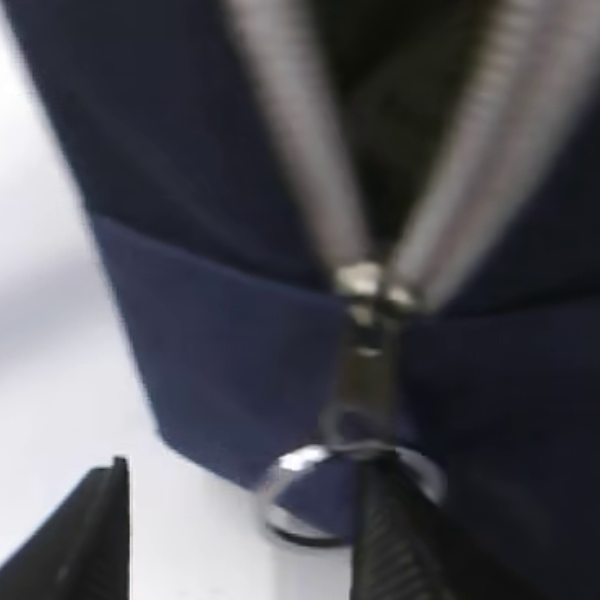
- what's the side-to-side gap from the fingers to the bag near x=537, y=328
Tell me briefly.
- Roughly 36 mm to the right.
